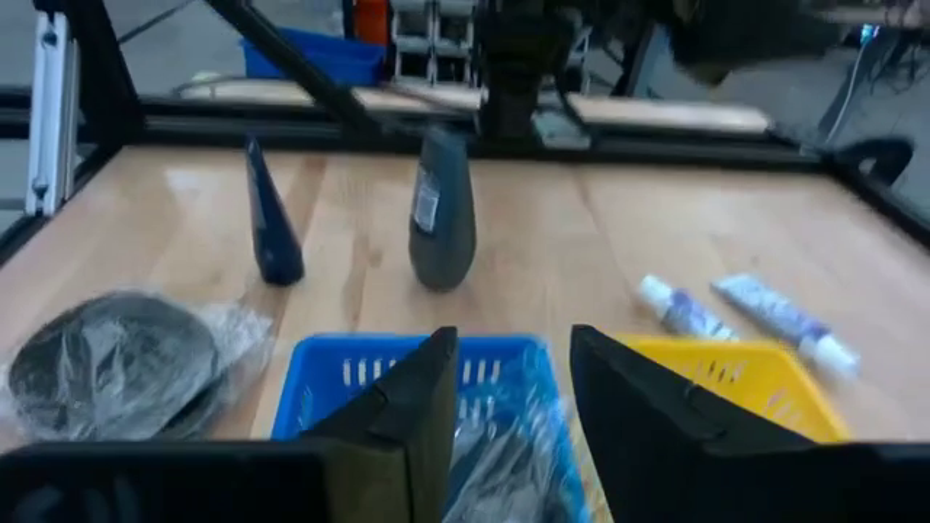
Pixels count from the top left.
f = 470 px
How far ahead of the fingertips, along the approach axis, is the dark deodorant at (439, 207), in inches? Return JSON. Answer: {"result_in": 6.8}
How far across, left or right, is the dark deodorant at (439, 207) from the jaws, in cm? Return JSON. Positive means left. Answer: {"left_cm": 2.7}
